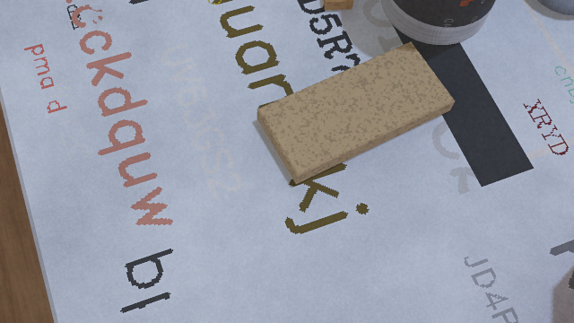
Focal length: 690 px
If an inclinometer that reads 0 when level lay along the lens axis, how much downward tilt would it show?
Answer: 64 degrees
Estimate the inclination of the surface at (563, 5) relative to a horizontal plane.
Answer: 90 degrees
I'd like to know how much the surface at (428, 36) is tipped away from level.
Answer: 90 degrees
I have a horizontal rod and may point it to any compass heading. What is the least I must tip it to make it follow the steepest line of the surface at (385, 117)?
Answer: 0 degrees
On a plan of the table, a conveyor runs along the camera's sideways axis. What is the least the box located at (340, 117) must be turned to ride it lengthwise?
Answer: 29 degrees
